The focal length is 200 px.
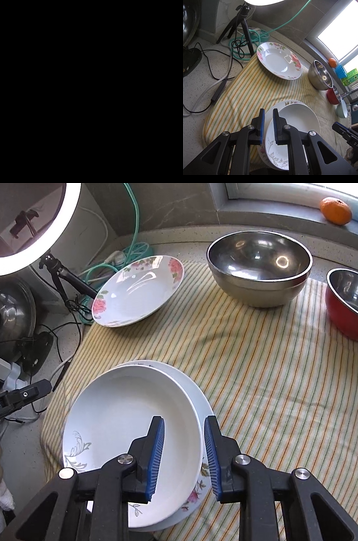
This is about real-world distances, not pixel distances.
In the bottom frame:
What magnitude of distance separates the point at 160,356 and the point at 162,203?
0.414 m

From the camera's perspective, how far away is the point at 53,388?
0.330m

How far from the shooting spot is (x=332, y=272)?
0.186 m

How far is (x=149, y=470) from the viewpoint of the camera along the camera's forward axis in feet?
0.237

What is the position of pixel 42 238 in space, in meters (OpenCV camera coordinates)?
(-0.245, -0.226, 0.242)

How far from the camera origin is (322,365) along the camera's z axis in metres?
0.190

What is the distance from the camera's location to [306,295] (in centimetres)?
24.4

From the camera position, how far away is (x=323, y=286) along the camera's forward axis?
24.1 centimetres

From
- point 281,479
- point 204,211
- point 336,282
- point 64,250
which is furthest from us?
point 64,250

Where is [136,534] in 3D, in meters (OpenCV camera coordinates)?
(-0.054, 0.209, 0.169)

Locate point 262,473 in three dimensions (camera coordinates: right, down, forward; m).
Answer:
(0.032, 0.043, 0.064)

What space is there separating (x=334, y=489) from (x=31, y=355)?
0.667m

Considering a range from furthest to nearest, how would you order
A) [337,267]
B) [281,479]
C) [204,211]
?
[204,211] > [337,267] > [281,479]

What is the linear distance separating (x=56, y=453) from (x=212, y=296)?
1.179 feet

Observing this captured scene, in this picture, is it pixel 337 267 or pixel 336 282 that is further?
pixel 337 267

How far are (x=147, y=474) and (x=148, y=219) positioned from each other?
0.591 m

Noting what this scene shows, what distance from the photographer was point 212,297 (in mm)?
291

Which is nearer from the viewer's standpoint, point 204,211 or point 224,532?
point 224,532

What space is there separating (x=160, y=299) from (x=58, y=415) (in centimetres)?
26.5

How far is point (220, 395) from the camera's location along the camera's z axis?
0.720ft

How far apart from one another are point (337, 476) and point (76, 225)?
73.8cm

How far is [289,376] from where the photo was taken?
201mm

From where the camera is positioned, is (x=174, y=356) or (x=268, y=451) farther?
(x=174, y=356)
